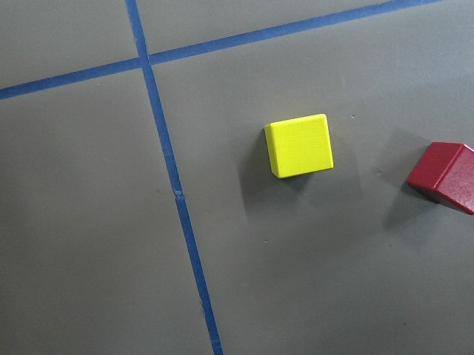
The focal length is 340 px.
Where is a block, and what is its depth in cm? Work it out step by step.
Pixel: (298, 142)
Edge pixels: (294, 118), (303, 173)
Size in the image = √((303 - 294)² + (173 - 118)²) = 56 px
Real size ≈ 4.8 cm
Distance = focal length · real size / size in the image = 340 · 4.8 / 56 = 29.1 cm
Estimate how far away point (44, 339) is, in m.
0.360
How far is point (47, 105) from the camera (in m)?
0.333
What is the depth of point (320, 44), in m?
0.336
